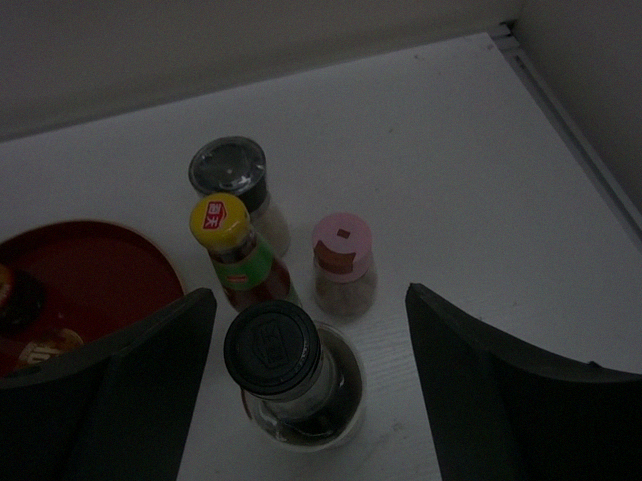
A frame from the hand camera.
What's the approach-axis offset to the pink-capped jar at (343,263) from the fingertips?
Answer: About 3.8 in
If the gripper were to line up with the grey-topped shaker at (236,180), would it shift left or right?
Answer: Left
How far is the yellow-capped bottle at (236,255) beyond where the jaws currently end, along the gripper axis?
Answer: About 2.5 in
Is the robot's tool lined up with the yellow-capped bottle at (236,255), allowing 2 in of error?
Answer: No
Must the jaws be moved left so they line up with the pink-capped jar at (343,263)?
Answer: No
